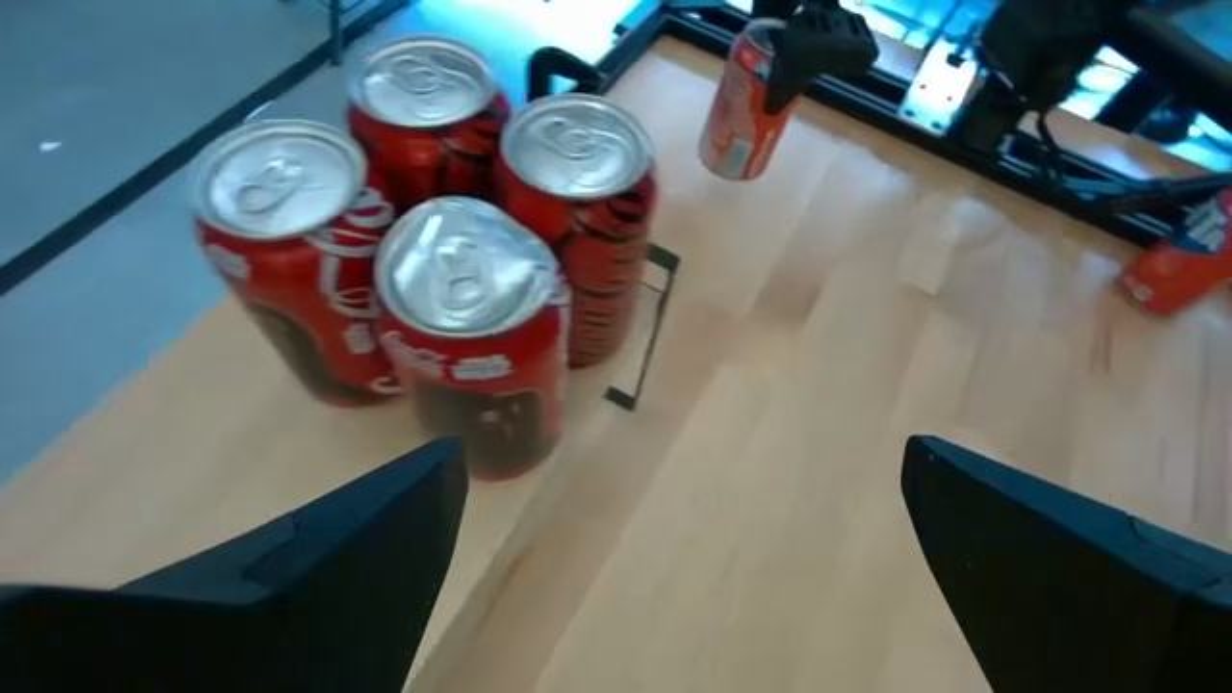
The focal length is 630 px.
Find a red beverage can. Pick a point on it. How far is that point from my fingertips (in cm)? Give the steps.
Where the fingertips would meet: pixel (679, 462), depth ≈ 11.0 cm
Red beverage can: pixel (472, 289), depth ≈ 18.8 cm
Ahead = object depth − fingertip depth = 18.8 − 11.0 = 7.8 cm
Right of the fingertips ≈ -5.5 cm
Down from the fingertips ≈ -3.8 cm
Straight-line distance = √(ahead² + right² + down²) = √(7.8² + (-5.5)² + (-3.8)²) = 10.3 cm
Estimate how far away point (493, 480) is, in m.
0.281
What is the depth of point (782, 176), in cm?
62.2
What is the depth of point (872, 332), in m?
0.537
